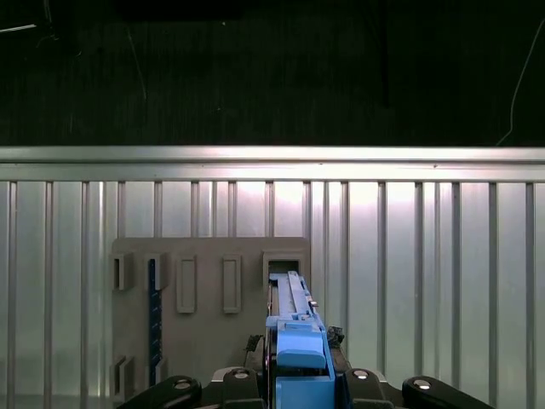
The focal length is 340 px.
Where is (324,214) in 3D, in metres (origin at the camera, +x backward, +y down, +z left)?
(-0.357, 0.006, -0.055)

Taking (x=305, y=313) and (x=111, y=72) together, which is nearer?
(x=305, y=313)

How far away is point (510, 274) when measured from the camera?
354mm

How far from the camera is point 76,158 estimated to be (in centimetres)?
35.7

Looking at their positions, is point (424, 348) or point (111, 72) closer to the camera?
point (424, 348)

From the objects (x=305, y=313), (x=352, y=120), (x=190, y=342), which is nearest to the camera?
(x=305, y=313)

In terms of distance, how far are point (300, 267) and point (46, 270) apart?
271mm

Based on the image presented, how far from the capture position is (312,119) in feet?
3.763

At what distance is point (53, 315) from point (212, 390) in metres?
0.336

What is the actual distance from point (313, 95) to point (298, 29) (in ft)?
0.791

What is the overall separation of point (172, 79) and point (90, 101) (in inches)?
11.60

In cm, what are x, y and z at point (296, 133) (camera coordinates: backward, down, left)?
(-114.5, -25.4, -8.2)

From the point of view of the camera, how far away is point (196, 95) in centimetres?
115.3

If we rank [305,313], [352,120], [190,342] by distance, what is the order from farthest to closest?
[352,120], [190,342], [305,313]

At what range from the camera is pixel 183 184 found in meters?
0.358

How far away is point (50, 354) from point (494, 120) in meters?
1.360

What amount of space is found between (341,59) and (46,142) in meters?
1.061

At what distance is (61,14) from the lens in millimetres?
1149

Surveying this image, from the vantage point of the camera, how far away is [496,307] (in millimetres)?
354

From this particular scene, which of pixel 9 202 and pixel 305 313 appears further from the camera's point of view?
pixel 9 202

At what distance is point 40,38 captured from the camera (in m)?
1.153

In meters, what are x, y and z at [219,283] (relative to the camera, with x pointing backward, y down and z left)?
(-0.346, 0.077, 0.055)

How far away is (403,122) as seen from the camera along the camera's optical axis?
3.761 ft
